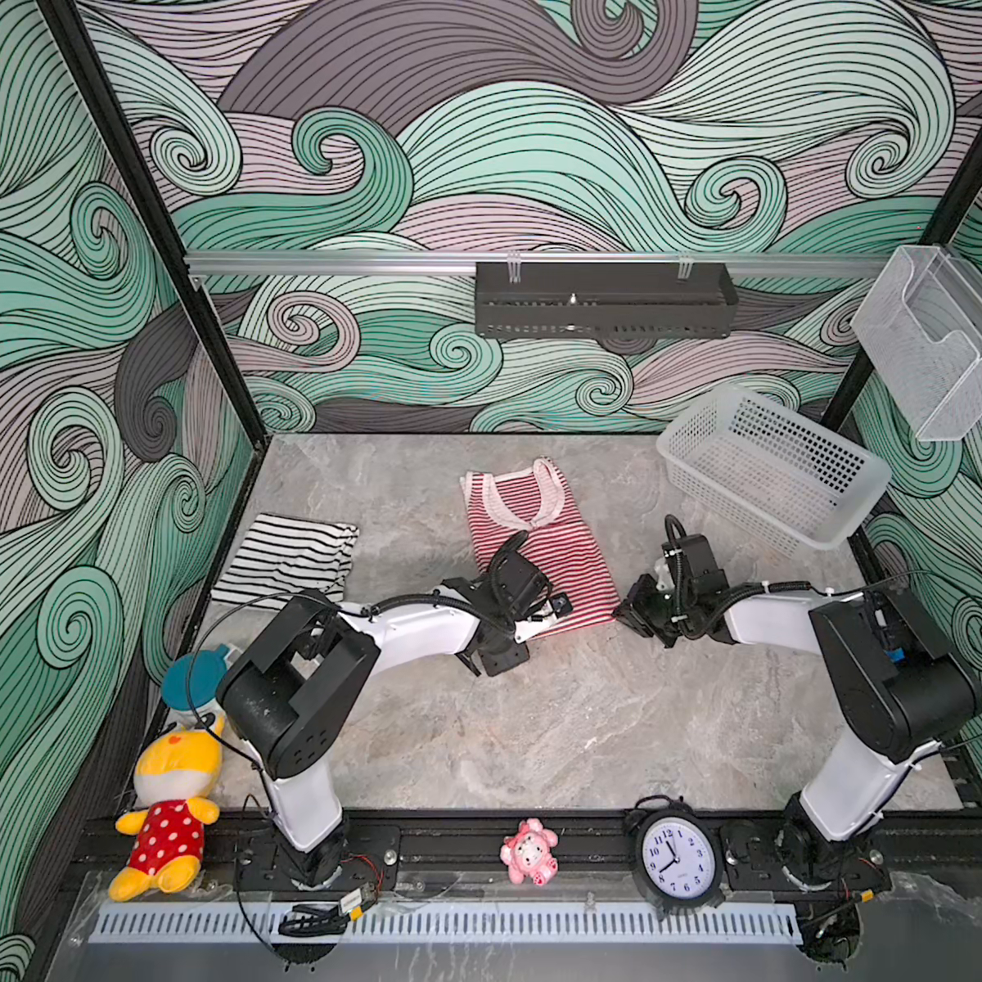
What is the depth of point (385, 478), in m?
1.169
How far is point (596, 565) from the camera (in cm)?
101.8
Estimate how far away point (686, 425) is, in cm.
113.6
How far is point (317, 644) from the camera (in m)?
0.526
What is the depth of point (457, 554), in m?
1.050
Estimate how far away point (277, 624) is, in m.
0.501
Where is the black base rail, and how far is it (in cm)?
(379, 853), 74.8 cm
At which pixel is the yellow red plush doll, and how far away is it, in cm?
(188, 750), 76.3 cm
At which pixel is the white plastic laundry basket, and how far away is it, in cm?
(786, 474), 115.8 cm
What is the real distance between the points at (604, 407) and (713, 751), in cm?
67.2
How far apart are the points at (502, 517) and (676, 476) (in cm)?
33.2
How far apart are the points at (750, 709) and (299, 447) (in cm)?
95.2
